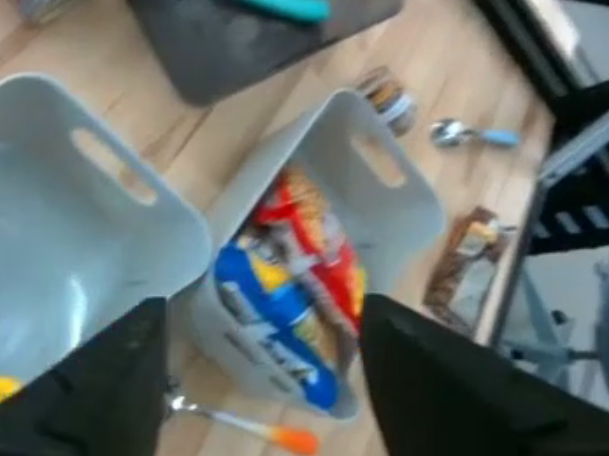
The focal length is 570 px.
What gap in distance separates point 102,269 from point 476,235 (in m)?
0.375

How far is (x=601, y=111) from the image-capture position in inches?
29.67

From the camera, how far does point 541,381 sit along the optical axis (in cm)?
7.6

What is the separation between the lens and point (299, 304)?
0.313 metres

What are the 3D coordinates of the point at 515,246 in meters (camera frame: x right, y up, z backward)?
(0.226, -0.020, -0.666)

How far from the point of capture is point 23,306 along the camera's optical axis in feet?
0.995

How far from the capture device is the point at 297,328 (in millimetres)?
309

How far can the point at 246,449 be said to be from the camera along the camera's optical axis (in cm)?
39.0

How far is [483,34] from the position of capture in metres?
0.702

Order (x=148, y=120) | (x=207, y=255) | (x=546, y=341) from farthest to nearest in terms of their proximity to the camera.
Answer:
1. (x=546, y=341)
2. (x=148, y=120)
3. (x=207, y=255)

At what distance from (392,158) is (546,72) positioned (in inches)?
15.66

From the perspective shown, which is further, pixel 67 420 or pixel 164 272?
pixel 164 272

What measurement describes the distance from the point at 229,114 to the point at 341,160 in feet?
0.310

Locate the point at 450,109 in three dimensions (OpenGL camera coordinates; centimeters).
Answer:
(15.0, 12.6, -63.0)

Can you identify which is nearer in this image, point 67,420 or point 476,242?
point 67,420

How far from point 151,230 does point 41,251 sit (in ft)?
0.219

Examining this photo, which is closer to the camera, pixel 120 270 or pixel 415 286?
pixel 120 270

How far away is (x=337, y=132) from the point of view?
434 millimetres

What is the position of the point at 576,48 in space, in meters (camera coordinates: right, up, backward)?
(0.372, 0.251, -0.851)

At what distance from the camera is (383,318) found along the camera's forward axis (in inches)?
3.84

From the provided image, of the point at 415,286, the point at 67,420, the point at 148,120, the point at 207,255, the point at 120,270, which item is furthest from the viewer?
the point at 415,286

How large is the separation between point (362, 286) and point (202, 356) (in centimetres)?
11.7

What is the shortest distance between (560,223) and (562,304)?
1509 millimetres
